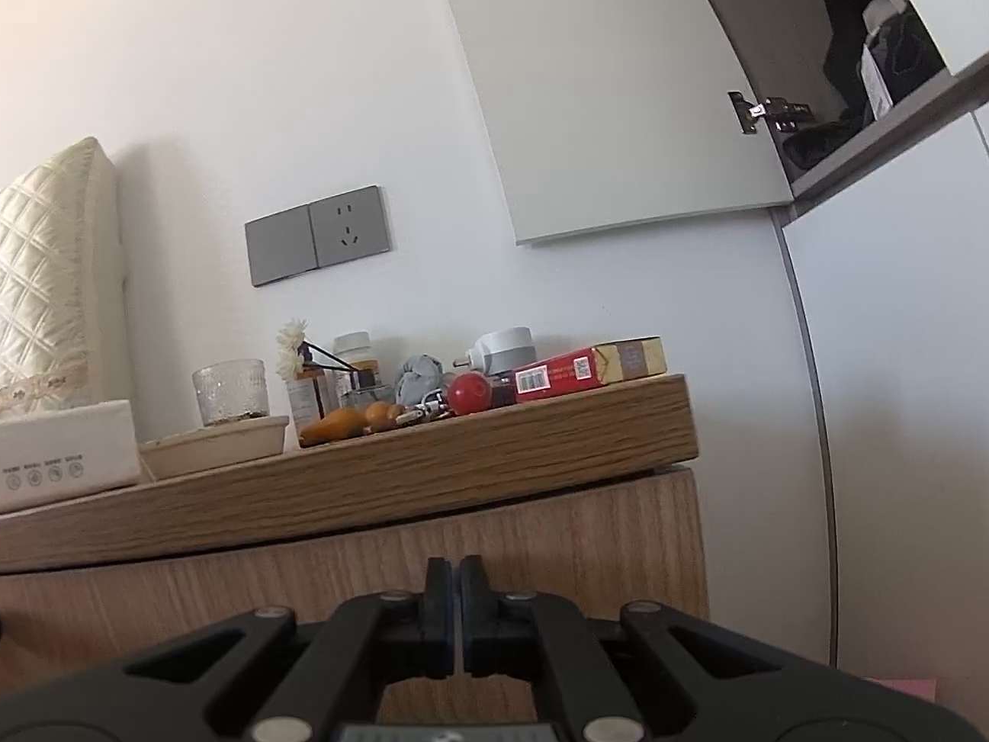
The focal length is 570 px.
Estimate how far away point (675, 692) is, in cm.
6.5
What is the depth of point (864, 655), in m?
0.506
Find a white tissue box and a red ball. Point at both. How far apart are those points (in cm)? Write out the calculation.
White tissue box: pixel (5, 466), depth ≈ 26.4 cm
Red ball: pixel (467, 397), depth ≈ 39.4 cm
Gap across the image ≈ 28.3 cm
Depth gap = 39.4 − 26.4 = 13.0 cm
Distance = √(gap across the image² + depth gap²) = √(28.3² + 13.0²) = 31.1 cm
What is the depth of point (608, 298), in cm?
60.0
